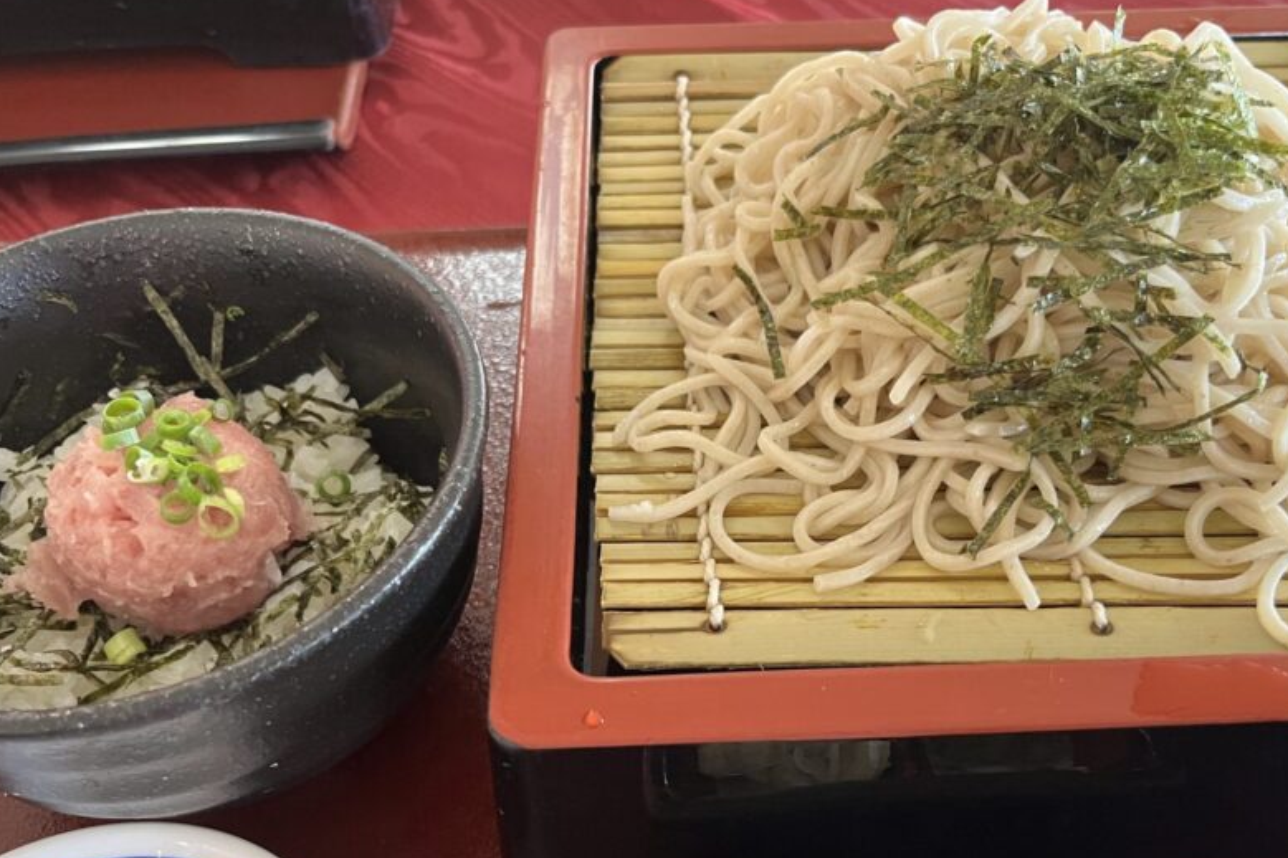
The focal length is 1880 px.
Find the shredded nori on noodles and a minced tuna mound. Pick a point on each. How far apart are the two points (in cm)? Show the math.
Shredded nori on noodles: pixel (1077, 205), depth ≈ 40.4 cm
Minced tuna mound: pixel (159, 551), depth ≈ 37.7 cm
Offset across the image ≈ 20.3 cm
Depth offset = 40.4 − 37.7 = 2.7 cm
Total distance = √(offset across the image² + depth offset²) = √(20.3² + 2.7²) = 20.5 cm
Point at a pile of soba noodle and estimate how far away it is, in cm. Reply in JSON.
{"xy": [916, 437], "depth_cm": 41.2}
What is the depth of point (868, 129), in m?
0.446
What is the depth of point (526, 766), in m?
0.363
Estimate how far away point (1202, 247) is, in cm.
40.9
